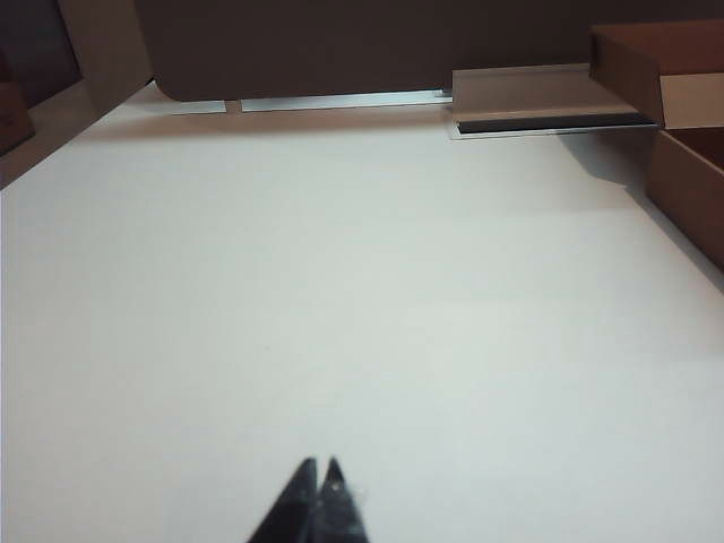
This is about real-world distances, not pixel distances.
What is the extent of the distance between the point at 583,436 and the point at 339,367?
0.139 metres

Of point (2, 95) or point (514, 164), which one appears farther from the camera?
point (2, 95)

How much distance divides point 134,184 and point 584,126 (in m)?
0.535

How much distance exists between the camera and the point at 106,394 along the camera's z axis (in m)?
0.304

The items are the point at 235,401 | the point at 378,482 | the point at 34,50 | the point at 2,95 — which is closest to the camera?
the point at 378,482

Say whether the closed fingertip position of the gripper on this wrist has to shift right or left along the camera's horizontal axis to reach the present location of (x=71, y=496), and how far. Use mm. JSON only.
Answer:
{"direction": "left", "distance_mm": 136}

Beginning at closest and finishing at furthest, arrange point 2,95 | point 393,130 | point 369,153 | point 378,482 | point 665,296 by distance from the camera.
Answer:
point 378,482 → point 665,296 → point 369,153 → point 393,130 → point 2,95

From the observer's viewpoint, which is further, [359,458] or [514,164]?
[514,164]

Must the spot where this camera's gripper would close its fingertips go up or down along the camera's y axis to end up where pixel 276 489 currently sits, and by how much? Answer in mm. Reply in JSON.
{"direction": "down", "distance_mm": 65}

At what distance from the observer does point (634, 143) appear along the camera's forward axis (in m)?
0.583

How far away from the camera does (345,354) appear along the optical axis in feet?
1.051

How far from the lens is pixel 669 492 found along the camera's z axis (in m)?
0.233

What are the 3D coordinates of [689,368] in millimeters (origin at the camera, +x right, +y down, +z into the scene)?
(182, 55, 296)

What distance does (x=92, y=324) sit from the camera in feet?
1.187

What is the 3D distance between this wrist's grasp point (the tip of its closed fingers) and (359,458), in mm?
172

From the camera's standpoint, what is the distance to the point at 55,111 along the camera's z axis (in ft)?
10.675

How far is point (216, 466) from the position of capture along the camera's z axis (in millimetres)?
258

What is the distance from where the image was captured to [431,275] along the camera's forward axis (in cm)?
38.9

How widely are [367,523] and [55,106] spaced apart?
153.16 inches

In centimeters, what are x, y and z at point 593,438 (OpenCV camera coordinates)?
(11.2, 8.3, 26.0)

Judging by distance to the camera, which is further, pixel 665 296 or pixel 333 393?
pixel 665 296

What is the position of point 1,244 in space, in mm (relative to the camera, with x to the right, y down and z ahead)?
(-336, -25, 467)

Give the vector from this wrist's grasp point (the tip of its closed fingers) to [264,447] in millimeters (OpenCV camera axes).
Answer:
(-46, 53, 172)

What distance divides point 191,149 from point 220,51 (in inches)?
6.38

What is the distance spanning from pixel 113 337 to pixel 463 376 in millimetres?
233

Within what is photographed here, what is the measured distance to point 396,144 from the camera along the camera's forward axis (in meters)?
0.625

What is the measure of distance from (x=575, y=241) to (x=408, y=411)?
222 millimetres
